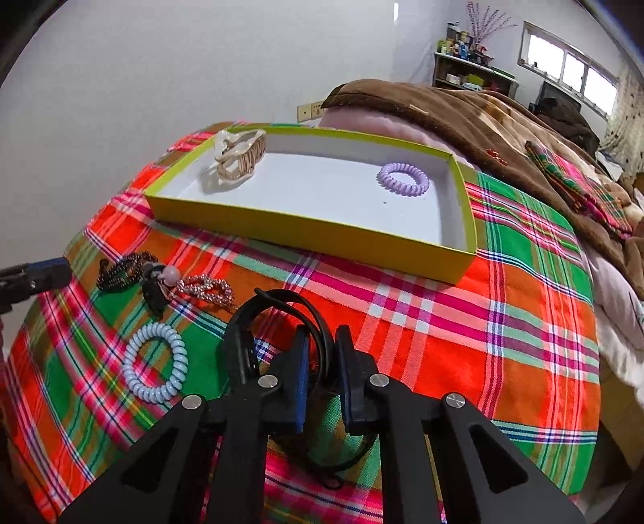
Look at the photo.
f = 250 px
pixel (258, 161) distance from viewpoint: 258 mm.
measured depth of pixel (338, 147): 253 mm.
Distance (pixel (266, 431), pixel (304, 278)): 110 mm.
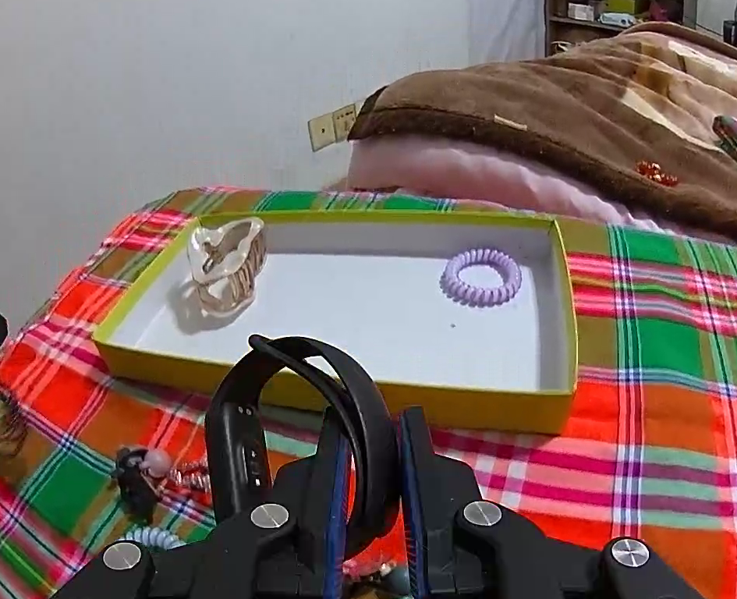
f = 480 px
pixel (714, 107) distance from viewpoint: 638 mm.
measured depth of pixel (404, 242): 344 mm.
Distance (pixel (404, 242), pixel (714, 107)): 724 mm.
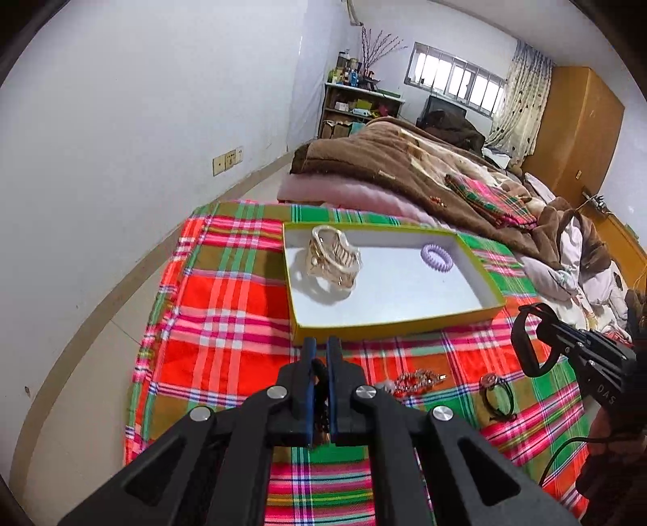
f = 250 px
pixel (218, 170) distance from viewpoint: 1093 mm.
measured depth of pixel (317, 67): 1583 mm.
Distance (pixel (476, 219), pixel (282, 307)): 603 mm.
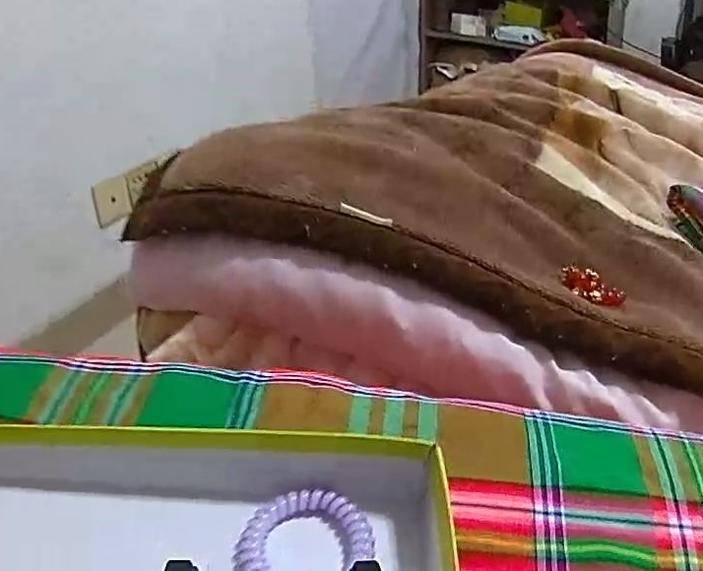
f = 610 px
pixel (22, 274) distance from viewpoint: 1010 mm.
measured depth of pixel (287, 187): 465 mm.
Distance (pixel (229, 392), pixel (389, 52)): 1959 mm.
